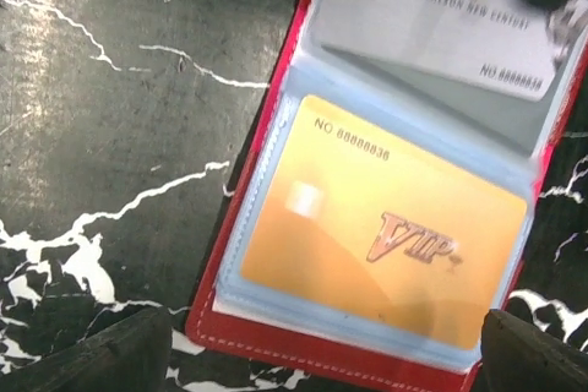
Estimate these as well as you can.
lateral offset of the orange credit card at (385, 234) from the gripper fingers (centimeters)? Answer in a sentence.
With respect to the gripper tips, the lateral displacement of the orange credit card at (385, 234) is 1.9 cm right.
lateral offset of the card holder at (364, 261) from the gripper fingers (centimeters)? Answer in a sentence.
With respect to the gripper tips, the lateral displacement of the card holder at (364, 261) is 1.2 cm right.
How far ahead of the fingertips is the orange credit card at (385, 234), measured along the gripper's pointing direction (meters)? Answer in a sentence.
To be level with the orange credit card at (385, 234), the gripper must still advance 0.027 m.
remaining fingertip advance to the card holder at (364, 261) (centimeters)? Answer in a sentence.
The fingertips would come level with the card holder at (364, 261) after a forward move of 1.9 cm.
